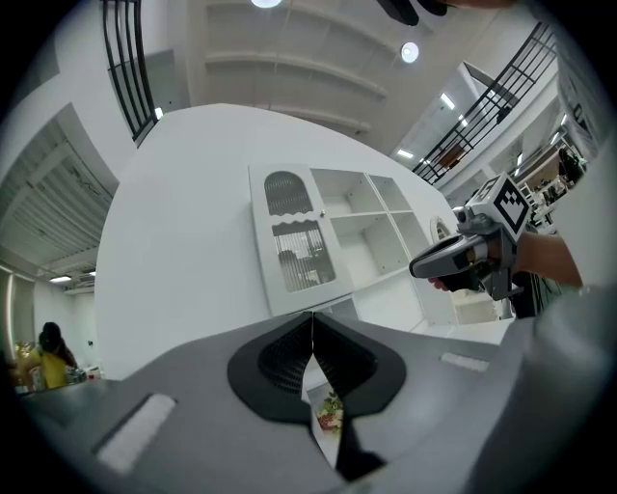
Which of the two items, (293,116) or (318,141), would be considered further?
(293,116)

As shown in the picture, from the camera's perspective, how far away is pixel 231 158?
2.855ft

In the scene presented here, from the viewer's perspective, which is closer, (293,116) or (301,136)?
(301,136)

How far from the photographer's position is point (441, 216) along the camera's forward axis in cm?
153.7

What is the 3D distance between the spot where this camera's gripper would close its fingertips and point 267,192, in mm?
551

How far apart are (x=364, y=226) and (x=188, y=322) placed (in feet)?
3.38

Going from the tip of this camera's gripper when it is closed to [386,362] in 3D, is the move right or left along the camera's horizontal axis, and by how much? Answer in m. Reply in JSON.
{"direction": "right", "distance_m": 0.022}

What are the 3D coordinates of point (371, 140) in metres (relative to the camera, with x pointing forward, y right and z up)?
(4.423, 2.236, 3.859)

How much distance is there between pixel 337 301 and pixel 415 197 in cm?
165.3

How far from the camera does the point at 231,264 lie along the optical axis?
62.6cm

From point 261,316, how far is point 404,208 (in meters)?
1.07

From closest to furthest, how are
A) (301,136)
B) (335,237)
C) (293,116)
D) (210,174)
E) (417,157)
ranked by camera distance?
(335,237) → (210,174) → (301,136) → (293,116) → (417,157)

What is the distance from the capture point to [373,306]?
30.31 inches

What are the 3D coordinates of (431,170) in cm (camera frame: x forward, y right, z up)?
(341.2, 371.1, 231.7)

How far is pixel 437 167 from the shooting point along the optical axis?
329.1 cm

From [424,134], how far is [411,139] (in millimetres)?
606

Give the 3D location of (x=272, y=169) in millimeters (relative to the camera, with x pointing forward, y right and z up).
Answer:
(610, -175, 349)

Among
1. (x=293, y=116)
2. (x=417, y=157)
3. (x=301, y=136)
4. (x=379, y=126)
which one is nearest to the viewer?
(x=301, y=136)

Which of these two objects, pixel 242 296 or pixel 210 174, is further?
pixel 210 174

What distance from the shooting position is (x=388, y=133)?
156.04 inches

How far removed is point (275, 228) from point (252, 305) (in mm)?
359

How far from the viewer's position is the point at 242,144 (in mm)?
958

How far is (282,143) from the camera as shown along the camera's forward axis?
3.571 feet

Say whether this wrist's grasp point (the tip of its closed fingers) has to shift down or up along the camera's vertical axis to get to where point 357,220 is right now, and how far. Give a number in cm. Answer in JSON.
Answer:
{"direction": "up", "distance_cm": 18.1}

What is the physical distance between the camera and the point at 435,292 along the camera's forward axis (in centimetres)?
77.1

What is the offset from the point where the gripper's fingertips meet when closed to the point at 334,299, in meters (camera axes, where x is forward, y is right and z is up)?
(0.361, 0.071, -0.129)

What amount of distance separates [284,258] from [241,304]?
320 millimetres
